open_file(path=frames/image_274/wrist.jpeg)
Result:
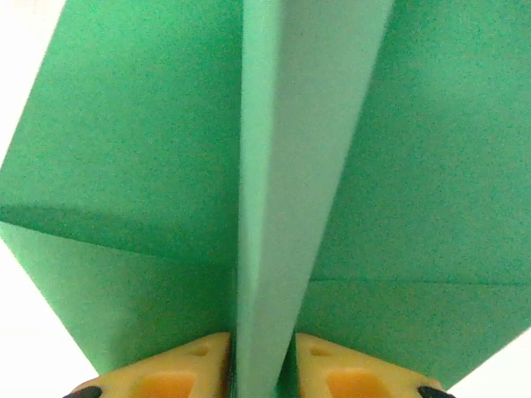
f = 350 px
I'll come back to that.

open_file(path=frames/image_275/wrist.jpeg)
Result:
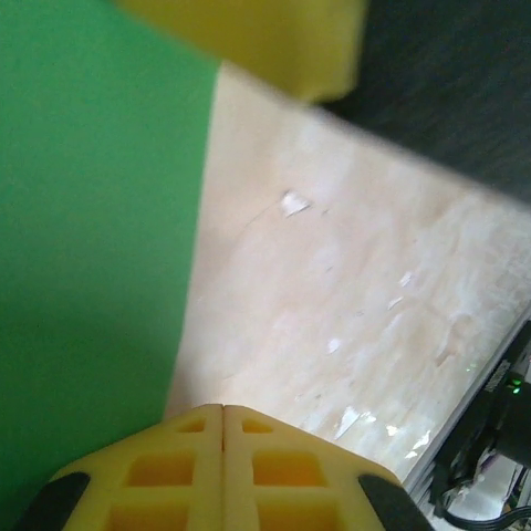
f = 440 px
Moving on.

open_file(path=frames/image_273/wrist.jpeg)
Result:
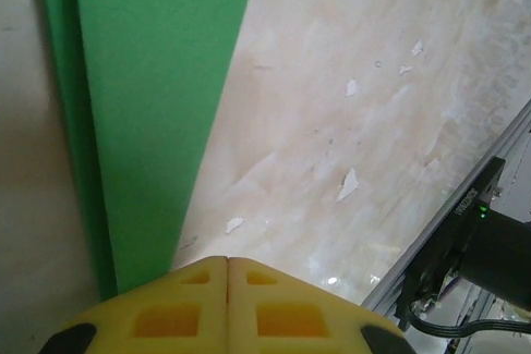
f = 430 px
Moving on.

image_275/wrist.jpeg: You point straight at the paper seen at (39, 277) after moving 2.7 centimetres to the left and 4.3 centimetres up.
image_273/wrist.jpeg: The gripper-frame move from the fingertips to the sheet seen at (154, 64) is 1.2 centimetres to the left, 5.0 centimetres up and 0.2 centimetres back.
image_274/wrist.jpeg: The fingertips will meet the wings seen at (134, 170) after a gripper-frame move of 2.7 centimetres to the left, 4.9 centimetres up and 0.3 centimetres forward.
